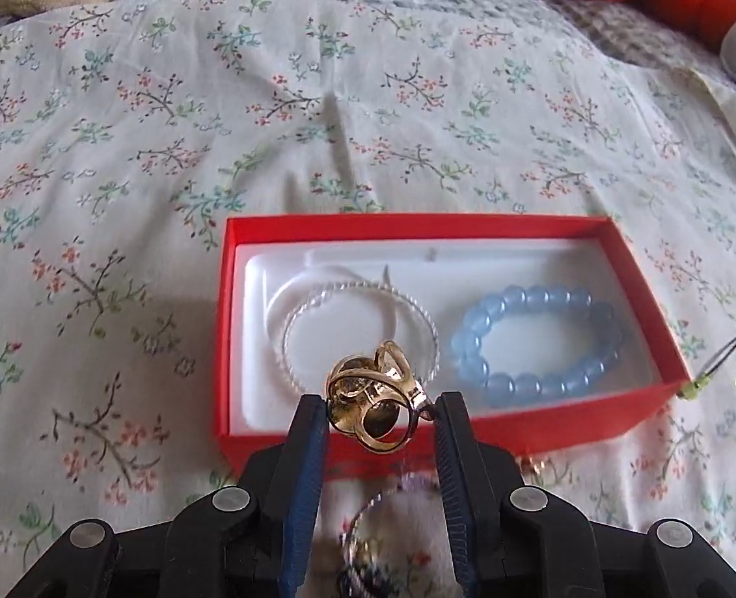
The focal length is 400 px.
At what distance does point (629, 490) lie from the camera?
188mm

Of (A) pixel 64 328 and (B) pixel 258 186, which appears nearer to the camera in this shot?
(A) pixel 64 328

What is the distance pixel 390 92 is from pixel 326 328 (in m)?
0.267

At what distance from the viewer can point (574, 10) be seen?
23.67 inches

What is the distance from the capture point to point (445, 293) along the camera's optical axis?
0.200m

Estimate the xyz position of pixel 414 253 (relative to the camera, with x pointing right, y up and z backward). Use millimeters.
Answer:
(20, 20, -205)

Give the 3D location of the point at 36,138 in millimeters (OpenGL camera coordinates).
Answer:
(-265, 123, -297)

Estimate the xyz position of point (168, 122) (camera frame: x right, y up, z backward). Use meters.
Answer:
(-0.157, 0.135, -0.332)

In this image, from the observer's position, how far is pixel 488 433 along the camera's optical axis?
0.156 metres

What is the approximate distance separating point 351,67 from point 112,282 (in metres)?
0.269

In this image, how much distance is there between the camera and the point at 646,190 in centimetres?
32.5

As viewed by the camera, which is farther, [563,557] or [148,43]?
[148,43]

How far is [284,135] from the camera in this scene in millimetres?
330

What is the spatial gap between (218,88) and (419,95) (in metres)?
0.170

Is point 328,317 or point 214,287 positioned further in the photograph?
point 214,287

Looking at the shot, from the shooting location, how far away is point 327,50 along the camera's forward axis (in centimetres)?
36.9

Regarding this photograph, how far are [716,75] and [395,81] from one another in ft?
1.558

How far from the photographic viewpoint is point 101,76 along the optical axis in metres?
0.339

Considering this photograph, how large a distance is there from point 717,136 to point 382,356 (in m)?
0.505

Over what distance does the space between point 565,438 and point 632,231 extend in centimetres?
18.1

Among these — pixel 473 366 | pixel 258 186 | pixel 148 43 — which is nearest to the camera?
pixel 473 366

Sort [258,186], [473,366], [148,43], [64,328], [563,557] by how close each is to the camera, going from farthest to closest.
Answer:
[148,43] > [258,186] > [64,328] > [473,366] > [563,557]

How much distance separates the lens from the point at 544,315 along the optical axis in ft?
0.643
